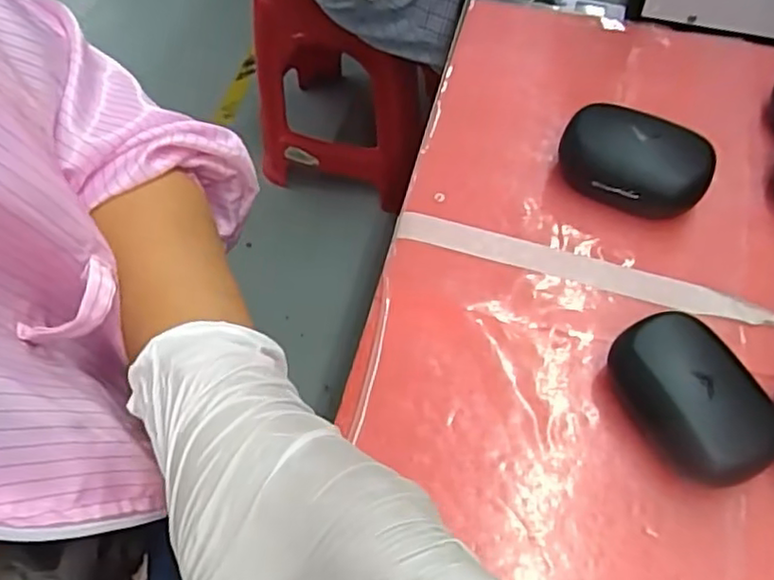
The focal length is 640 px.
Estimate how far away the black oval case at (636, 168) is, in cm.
37.9
